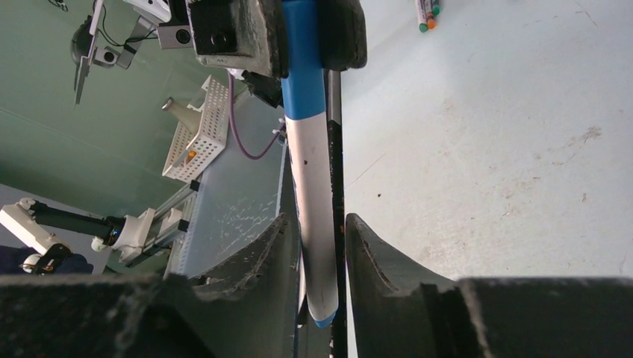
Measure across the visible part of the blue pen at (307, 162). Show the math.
Actual size: about 1.2 cm
Edges: (291, 164), (328, 161)
Size in pixels = sqrt((328 - 291)^2 + (164 - 161)^2) = 37 px
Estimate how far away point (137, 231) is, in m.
0.993
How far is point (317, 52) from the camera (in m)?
0.083
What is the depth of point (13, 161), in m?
1.545
